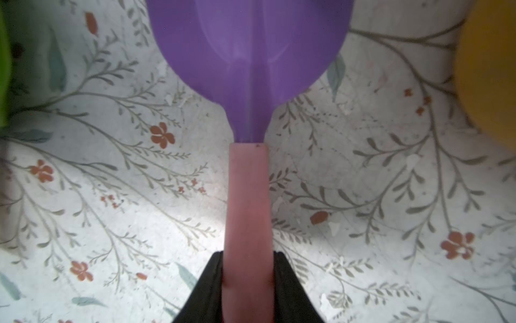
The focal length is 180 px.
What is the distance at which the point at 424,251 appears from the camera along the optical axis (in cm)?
10.7

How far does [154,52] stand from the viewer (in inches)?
3.72

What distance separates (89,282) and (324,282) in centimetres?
17.4

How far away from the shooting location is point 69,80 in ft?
0.336

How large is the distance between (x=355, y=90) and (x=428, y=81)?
0.033m

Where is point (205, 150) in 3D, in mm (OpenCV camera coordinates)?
(-26, -4, 105)

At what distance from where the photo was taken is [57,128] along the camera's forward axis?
0.110 meters

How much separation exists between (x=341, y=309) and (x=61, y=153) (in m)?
0.207

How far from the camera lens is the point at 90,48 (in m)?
0.097

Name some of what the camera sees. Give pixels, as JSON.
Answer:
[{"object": "shovel", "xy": [248, 56]}, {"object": "pink handle", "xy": [248, 196]}]

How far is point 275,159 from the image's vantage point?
0.337 feet

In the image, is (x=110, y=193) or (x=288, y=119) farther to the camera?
(x=110, y=193)

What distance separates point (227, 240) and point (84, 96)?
112 mm

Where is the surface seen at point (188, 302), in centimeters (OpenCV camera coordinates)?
(-2.0, 4.5, 6.0)

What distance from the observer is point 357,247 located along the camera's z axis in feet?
0.364

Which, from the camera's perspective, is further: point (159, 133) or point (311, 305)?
point (159, 133)

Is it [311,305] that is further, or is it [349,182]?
[349,182]

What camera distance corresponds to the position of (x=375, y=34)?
0.084 metres
